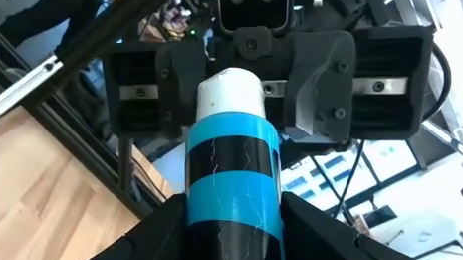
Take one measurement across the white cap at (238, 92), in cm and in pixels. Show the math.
Physical span ≈ 2.4 cm
Edge pixels: (197, 95), (263, 91)
Span in the image = sqrt((263 - 197)^2 + (95 - 91)^2) = 66 px
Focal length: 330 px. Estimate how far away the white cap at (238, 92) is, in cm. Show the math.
Depth = focal length * physical span / span in the image = 330 * 2.4 / 66 = 12.0 cm
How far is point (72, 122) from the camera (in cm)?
58.0
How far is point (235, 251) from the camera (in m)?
0.082
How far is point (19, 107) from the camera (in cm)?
51.4
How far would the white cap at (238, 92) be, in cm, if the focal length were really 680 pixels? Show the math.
Depth = focal length * physical span / span in the image = 680 * 2.4 / 66 = 24.7 cm
